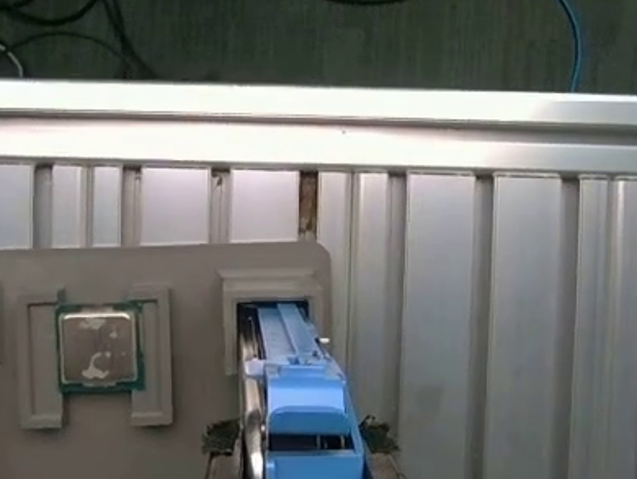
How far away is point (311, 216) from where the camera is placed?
11.60 inches

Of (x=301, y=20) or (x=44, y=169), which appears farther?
(x=301, y=20)

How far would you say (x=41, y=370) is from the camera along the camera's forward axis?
0.267 meters

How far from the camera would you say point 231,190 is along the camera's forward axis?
11.28 inches

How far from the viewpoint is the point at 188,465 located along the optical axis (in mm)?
286

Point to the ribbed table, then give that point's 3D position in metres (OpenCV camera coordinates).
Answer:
(579, 345), at (0.118, 0.048, 0.310)

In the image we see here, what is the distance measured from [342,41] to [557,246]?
2.795 feet

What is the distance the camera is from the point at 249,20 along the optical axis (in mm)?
1064

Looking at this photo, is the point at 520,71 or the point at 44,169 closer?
the point at 44,169

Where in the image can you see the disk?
(285, 345)

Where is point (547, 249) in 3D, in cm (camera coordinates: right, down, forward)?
(10.3, 0.4, 30.6)

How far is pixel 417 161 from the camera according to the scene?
295 millimetres

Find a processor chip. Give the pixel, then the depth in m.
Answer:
[102, 349], 0.265 m

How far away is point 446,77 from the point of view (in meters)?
1.114

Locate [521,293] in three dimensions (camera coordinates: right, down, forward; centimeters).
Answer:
(9.2, 2.4, 30.6)

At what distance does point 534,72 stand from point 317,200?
37.67 inches

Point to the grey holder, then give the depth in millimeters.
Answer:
[188, 270], 280 millimeters

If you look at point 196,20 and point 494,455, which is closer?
point 494,455

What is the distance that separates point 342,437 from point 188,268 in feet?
0.501

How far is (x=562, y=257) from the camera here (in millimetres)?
307
